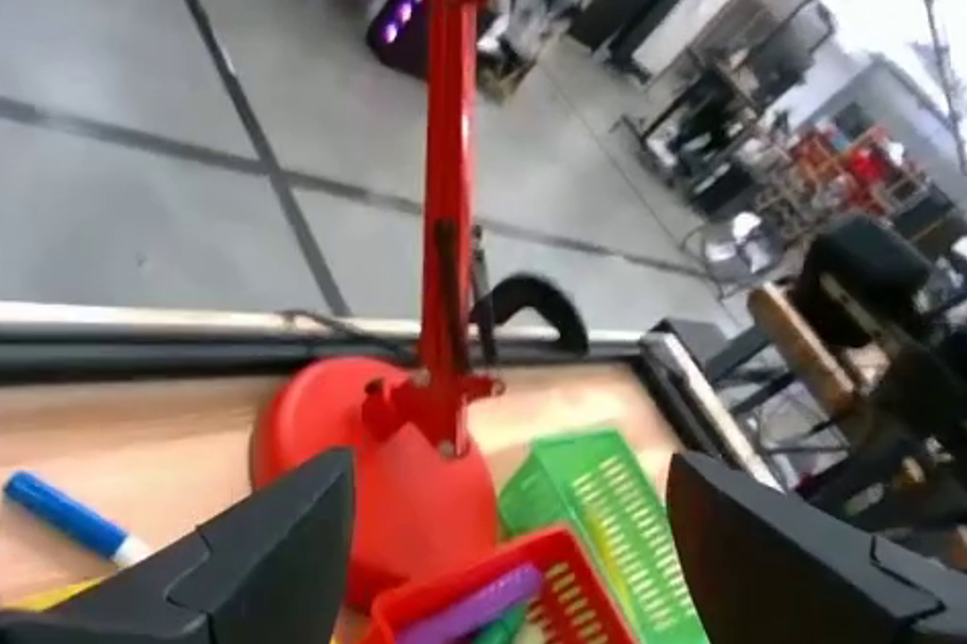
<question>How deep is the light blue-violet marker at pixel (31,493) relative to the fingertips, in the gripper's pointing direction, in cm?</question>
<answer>Approximately 12 cm.</answer>
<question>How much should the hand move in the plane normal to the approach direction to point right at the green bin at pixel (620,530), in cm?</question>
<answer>10 cm to the right, 21 cm down.</answer>
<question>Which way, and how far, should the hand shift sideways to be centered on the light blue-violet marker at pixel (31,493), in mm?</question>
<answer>173 mm to the left.</answer>
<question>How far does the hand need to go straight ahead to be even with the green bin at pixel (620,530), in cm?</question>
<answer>Approximately 31 cm.</answer>
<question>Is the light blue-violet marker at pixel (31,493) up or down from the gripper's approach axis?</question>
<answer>Down.</answer>
